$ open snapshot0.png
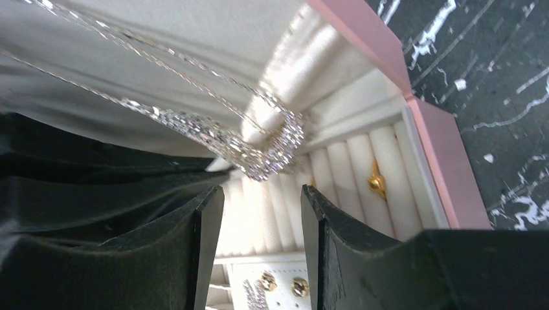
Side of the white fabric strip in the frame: right.
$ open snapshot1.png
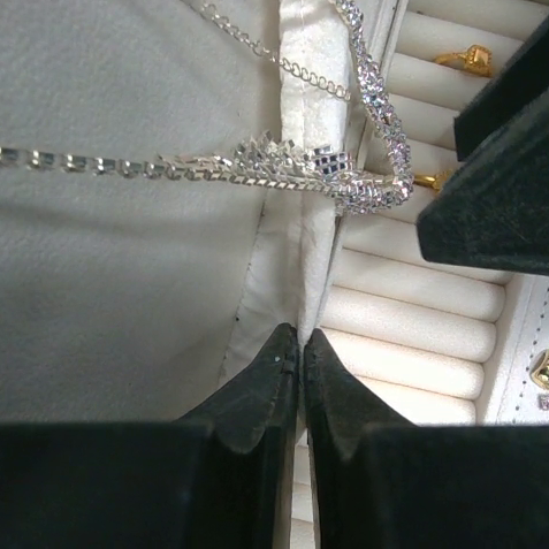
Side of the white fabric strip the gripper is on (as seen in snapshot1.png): left
